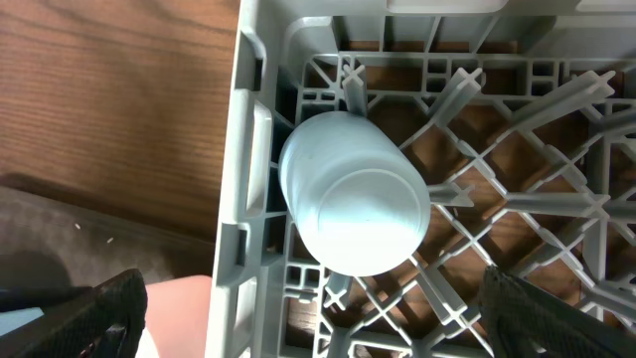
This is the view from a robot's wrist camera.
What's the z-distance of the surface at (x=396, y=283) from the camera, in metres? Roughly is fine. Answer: Estimated at 0.23 metres.
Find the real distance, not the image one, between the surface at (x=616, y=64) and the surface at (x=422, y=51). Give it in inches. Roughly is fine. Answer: The distance is about 5 inches.
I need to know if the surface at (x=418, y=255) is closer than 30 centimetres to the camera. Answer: Yes.
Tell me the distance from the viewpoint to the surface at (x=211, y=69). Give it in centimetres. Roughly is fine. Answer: 27 centimetres from the camera.
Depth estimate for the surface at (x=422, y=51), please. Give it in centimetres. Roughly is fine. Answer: Close to 22 centimetres.
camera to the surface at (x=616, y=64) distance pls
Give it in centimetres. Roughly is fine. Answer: It's roughly 20 centimetres from the lens.
